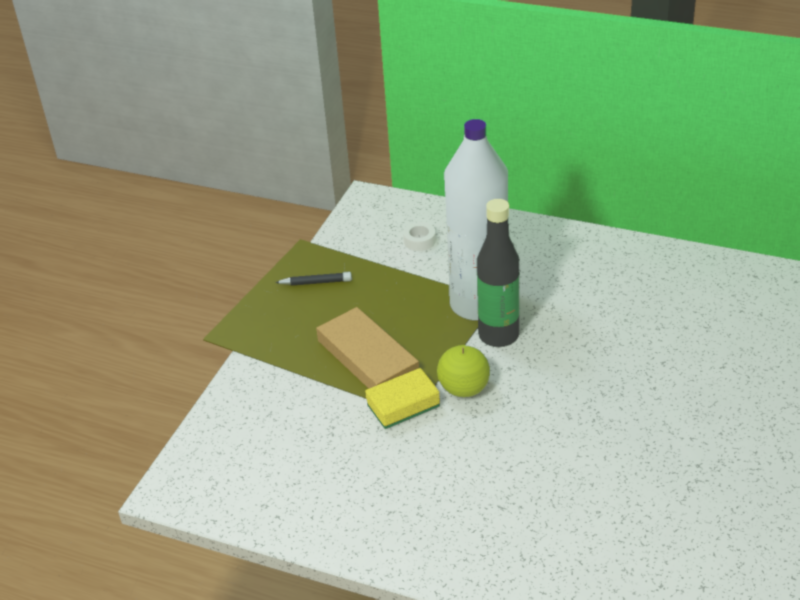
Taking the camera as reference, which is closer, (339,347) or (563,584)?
(563,584)

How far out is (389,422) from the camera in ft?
5.44

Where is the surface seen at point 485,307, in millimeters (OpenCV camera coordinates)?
(121, 11, 1739)

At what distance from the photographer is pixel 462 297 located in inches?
71.05

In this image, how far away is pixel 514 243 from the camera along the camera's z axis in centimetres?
196.2

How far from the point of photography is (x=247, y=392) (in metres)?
1.74

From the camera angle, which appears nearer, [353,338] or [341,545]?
[341,545]

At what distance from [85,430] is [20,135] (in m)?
1.24

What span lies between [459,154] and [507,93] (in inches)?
18.67

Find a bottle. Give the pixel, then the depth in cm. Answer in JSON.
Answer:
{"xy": [498, 280], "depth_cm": 169.8}

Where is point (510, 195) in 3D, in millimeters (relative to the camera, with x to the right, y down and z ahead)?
(202, -191, 2248)

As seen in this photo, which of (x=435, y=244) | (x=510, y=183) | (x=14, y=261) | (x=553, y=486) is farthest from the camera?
(x=14, y=261)

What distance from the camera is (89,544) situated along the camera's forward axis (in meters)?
2.34

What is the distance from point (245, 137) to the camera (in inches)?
120.28

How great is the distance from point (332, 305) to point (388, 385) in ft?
0.75

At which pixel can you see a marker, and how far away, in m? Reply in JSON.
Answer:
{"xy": [316, 279], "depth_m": 1.900}

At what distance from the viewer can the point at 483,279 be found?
1.71m

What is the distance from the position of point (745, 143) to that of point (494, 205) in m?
0.57

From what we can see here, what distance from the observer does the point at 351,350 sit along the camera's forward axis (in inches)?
68.86
